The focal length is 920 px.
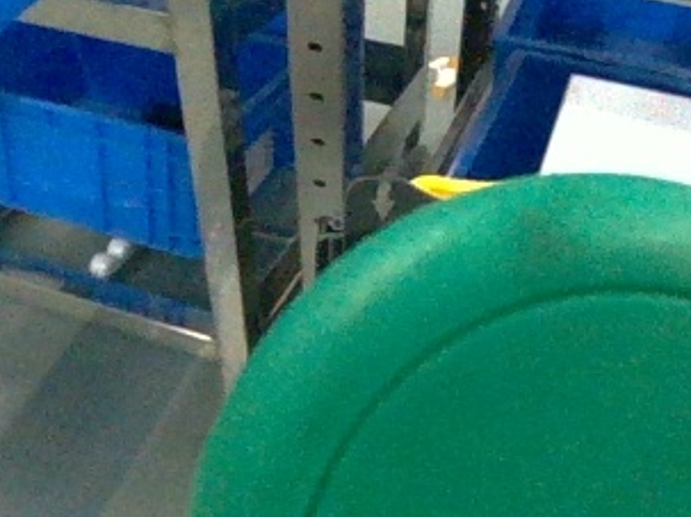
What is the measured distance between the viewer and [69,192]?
3.896 ft

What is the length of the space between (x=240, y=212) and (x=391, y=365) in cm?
84.1

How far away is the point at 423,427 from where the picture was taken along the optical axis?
0.084m

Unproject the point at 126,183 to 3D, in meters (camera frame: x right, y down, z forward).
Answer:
(-0.272, -0.094, 1.137)

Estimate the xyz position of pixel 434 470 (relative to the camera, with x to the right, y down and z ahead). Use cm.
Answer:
(0.8, 1.9, 8.5)

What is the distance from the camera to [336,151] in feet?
2.744

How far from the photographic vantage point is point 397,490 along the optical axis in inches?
3.37

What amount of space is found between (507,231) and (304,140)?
2.505 ft

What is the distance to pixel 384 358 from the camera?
0.083 metres

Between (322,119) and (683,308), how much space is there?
75.0cm

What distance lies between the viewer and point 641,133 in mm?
522

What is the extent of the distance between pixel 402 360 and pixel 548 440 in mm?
15

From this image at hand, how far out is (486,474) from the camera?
0.280 ft

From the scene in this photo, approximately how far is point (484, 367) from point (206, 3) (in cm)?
69.5

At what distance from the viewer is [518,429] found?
8.4cm

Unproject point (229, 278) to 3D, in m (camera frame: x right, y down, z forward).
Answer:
(-0.123, 0.021, 0.978)

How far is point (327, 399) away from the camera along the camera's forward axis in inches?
3.35
